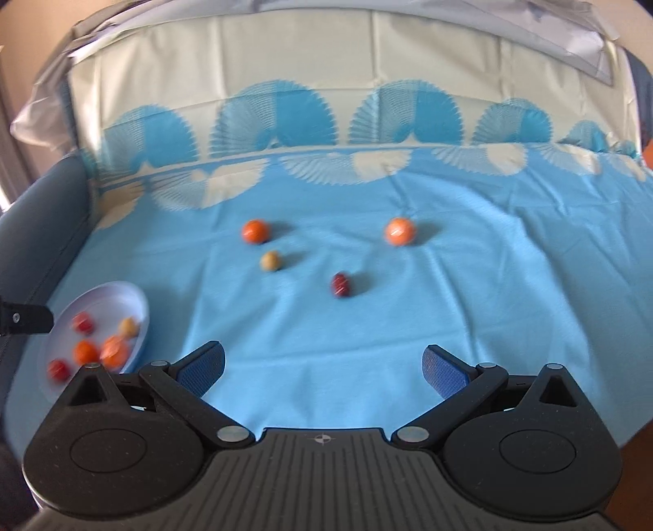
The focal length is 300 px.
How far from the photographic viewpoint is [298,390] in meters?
0.276

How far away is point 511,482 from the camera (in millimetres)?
37

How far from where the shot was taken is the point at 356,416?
0.251m

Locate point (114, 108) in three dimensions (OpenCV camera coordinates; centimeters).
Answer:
(-47.5, -37.3, 49.4)

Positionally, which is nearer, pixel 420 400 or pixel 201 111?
pixel 420 400

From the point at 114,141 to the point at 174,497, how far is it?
753 millimetres

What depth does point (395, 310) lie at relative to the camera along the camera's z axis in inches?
13.06

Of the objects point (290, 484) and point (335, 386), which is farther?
point (335, 386)

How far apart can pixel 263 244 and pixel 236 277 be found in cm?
6.9

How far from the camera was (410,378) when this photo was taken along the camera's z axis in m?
0.269

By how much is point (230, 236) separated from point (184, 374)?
388 millimetres

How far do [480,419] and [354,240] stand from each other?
1.218 ft

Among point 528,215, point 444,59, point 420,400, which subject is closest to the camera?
point 420,400

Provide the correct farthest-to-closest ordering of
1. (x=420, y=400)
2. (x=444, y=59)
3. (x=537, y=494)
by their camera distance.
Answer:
1. (x=444, y=59)
2. (x=420, y=400)
3. (x=537, y=494)

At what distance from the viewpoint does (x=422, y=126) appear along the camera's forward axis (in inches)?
23.68

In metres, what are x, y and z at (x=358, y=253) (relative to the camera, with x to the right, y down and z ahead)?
(0.045, -0.027, 0.402)

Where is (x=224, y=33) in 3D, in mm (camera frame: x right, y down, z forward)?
(-204, -490, 457)

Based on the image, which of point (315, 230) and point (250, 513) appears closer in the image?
point (250, 513)

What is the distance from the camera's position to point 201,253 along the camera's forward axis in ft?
1.438

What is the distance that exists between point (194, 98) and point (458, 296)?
0.615 m

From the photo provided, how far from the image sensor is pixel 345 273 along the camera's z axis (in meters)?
0.380

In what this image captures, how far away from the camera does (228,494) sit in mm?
39

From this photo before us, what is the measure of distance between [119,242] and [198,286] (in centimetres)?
25.4
